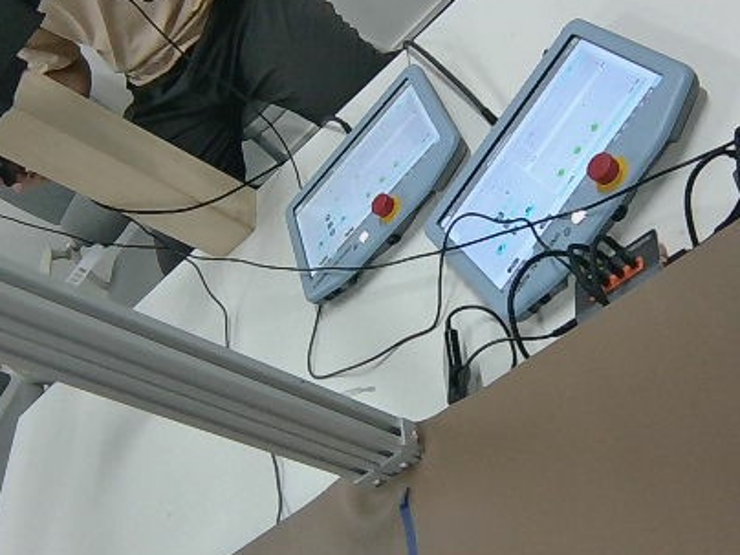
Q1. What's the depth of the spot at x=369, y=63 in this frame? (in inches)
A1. Depth: 58.9 in.

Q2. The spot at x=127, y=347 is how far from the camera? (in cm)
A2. 56.5 cm or so.

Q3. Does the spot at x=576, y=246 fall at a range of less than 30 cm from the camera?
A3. no

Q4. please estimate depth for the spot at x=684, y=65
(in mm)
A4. Roughly 748 mm from the viewpoint.

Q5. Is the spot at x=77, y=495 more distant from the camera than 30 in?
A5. yes

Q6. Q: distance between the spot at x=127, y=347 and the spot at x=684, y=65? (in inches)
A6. About 21.1 in, straight-line.

